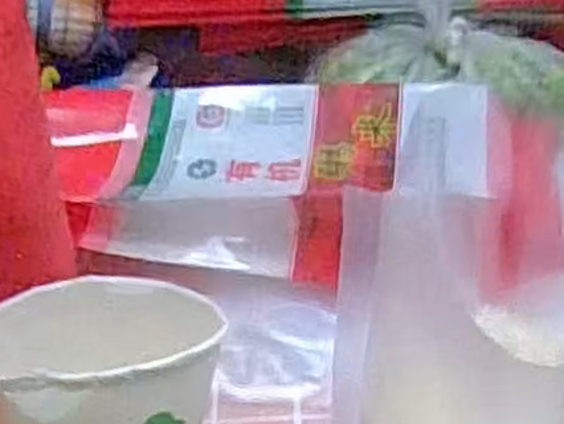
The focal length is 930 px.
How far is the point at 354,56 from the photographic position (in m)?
0.579

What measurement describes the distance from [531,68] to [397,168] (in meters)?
0.109

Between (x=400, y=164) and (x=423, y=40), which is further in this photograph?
(x=423, y=40)

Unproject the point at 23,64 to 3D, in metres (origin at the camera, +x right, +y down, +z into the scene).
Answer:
(-0.078, -0.044, 0.291)

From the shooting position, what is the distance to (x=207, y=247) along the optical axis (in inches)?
18.91

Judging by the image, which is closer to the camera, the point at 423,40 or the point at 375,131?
the point at 375,131

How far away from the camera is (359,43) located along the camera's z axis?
1.902 ft

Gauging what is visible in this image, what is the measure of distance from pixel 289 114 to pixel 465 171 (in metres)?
0.106

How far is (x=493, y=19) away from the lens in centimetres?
58.2

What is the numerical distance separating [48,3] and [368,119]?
212 mm

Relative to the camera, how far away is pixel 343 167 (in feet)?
1.665

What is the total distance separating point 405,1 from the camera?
0.569 meters

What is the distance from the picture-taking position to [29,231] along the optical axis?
1.112 ft

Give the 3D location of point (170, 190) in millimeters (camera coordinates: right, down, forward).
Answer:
(-59, -11, 502)

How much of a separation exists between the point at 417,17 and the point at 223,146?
14.5cm

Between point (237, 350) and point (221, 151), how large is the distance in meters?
0.124

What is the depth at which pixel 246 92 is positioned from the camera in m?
0.545

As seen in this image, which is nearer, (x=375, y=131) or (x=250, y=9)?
(x=375, y=131)

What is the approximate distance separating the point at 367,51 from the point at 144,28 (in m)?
0.138

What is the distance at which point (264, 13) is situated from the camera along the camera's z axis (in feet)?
1.937

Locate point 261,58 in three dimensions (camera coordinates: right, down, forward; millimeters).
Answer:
(-12, -95, 597)
